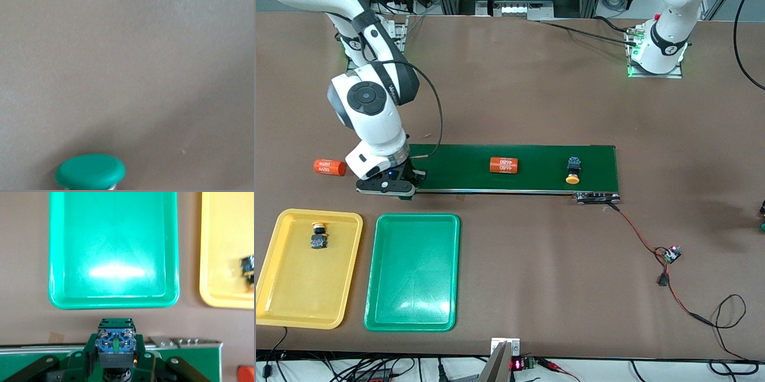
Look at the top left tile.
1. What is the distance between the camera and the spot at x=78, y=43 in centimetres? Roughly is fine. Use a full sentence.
The spot at x=78, y=43 has a depth from the camera of 17 cm.
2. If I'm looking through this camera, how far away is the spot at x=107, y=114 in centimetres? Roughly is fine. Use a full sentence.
The distance from the camera to the spot at x=107, y=114 is 18 cm.
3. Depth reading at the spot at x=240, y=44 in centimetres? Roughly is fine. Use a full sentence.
The distance between the camera and the spot at x=240, y=44 comes out to 18 cm.
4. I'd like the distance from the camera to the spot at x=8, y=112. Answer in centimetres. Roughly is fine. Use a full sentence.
The camera sees the spot at x=8, y=112 at a depth of 17 cm.
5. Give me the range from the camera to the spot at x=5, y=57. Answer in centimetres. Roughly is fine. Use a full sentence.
From where the picture was taken, the spot at x=5, y=57 is about 17 cm away.
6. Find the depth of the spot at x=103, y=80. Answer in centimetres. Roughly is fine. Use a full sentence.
The estimated depth of the spot at x=103, y=80 from the camera is 17 cm.
